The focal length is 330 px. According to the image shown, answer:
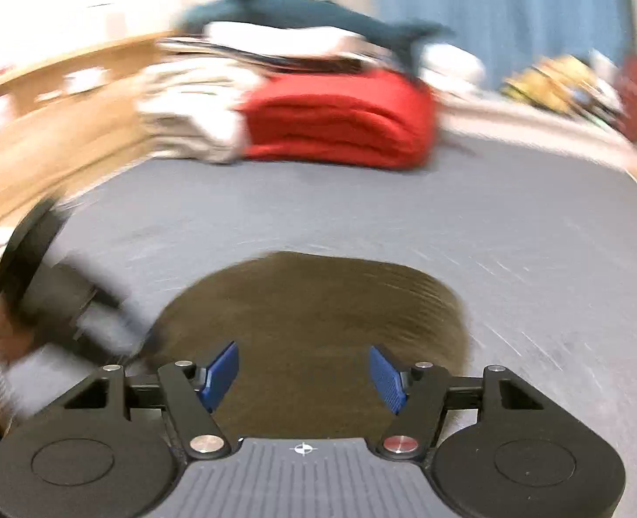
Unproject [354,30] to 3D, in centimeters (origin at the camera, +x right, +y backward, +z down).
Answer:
(11.8, -84.4, -72.7)

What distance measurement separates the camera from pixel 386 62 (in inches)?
34.43

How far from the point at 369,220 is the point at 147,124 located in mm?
1130

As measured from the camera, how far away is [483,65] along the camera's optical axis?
4.594 ft

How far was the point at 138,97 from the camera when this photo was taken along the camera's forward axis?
1131mm

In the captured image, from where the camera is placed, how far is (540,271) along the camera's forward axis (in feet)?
1.490

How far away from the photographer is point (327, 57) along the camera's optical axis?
851mm

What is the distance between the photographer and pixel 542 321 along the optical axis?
0.368 metres

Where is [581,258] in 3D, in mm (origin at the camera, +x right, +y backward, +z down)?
(490, -462, -8)

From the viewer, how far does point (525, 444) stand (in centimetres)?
4.9

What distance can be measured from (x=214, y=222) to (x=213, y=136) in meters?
0.455

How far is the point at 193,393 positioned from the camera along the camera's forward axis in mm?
75

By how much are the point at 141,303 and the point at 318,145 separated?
67.0 cm

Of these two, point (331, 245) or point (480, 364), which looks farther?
point (331, 245)

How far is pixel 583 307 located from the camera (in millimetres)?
370

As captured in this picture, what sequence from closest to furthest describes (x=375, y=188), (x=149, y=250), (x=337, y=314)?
(x=337, y=314) < (x=149, y=250) < (x=375, y=188)

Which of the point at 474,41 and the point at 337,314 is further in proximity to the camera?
the point at 474,41

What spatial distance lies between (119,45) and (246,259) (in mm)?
1214

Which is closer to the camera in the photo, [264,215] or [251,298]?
[251,298]

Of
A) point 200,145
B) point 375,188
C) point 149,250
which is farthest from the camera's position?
point 200,145

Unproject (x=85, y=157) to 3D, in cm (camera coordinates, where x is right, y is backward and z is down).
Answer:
(-92.3, -101.3, -41.9)

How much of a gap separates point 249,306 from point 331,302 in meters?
0.092

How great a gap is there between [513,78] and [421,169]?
1.066 metres
